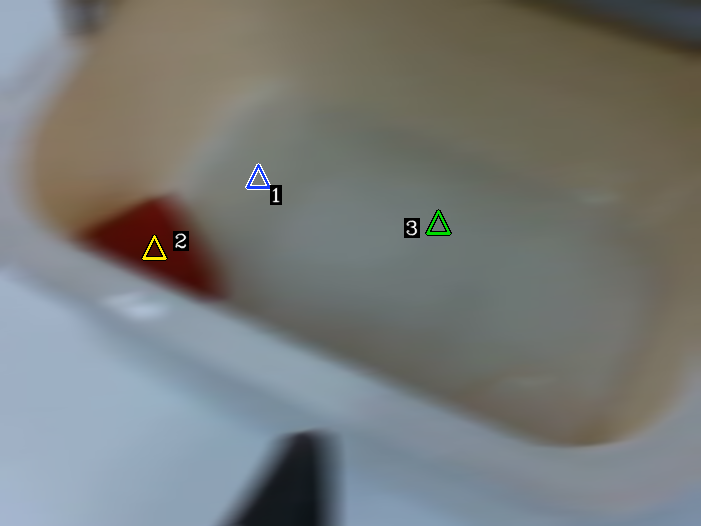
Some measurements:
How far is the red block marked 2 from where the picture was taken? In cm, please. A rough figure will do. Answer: Around 46 cm.
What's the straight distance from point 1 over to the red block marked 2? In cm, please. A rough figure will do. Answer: Roughly 9 cm.
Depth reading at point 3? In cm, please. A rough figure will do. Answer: It's roughly 51 cm from the lens.
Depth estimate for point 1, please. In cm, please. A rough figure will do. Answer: Around 52 cm.
